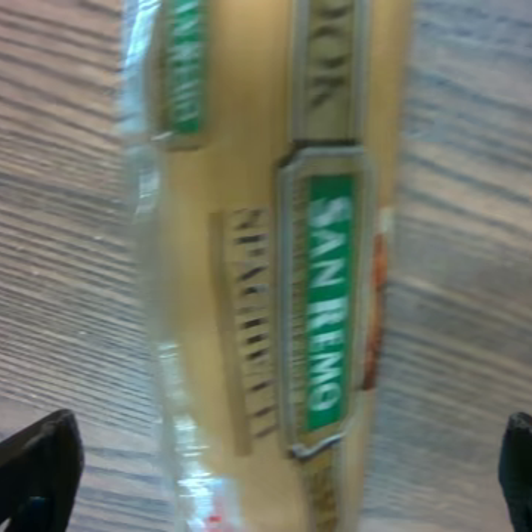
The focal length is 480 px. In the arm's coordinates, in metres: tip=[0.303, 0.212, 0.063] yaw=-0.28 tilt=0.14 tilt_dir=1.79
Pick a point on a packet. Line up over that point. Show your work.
Packet: at (281, 127)
Spot straight below the gripper: (295, 372)
Offset right in the image ≈ -0.003 m
Offset up in the image ≈ 0.058 m
Image right, in the arm's axes = (cos(yaw), sin(yaw)) = (cos(-0.28), sin(-0.28)) = (0.961, -0.276)
Image up, in the arm's axes = (-sin(yaw), cos(yaw)) = (0.276, 0.961)
Move = offset right × image right + offset up × image up = -0.003 × (0.961, -0.276) + 0.058 × (0.276, 0.961) = (0.013, 0.057) m
New position = tip + move = (0.303, 0.212) + (0.013, 0.057) = (0.316, 0.269) m
Distance to move = √(0.013² + 0.057²) = 0.058 m
Already lined up (within 0.02 m)? 0.058 ≥ 0.02, so no
